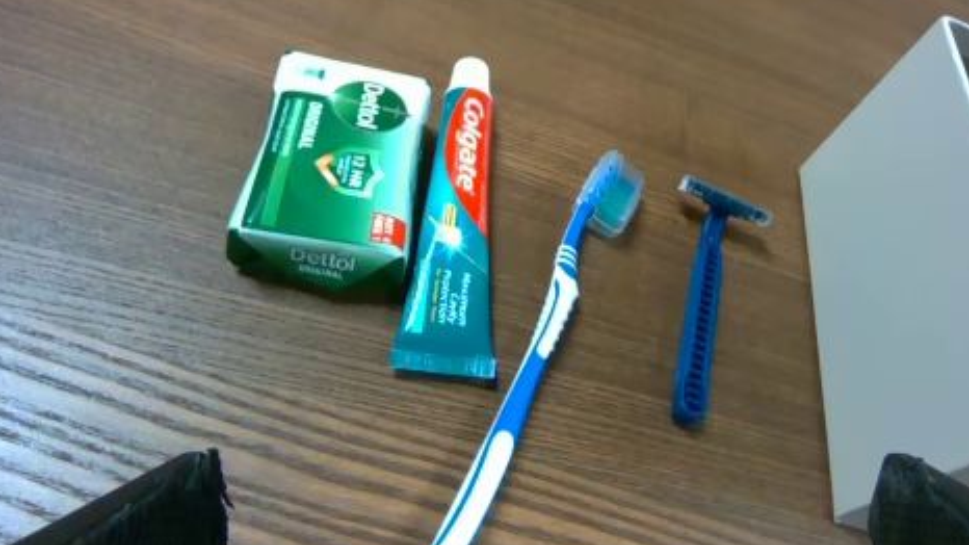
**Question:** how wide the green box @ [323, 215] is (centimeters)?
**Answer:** 5.2 cm

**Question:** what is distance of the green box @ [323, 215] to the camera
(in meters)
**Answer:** 0.215 m

